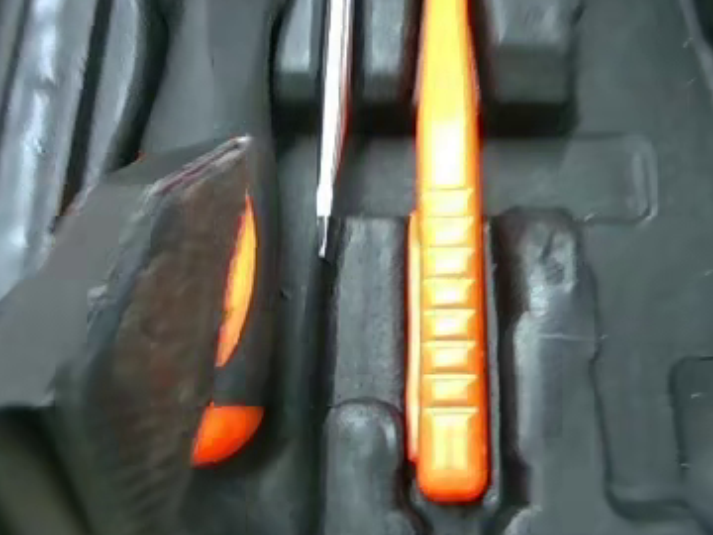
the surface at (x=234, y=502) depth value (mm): 122
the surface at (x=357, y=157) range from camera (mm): 149
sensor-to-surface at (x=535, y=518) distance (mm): 119
